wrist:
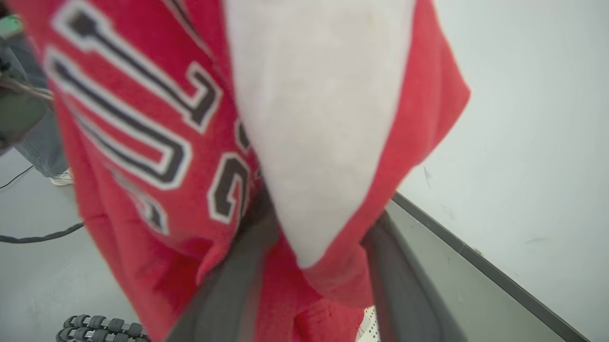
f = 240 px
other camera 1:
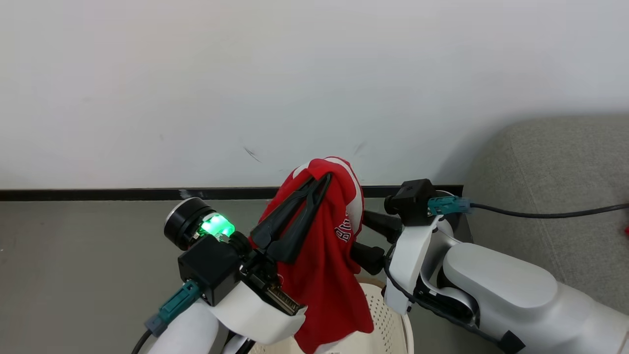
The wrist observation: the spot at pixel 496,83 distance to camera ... 43.2 cm
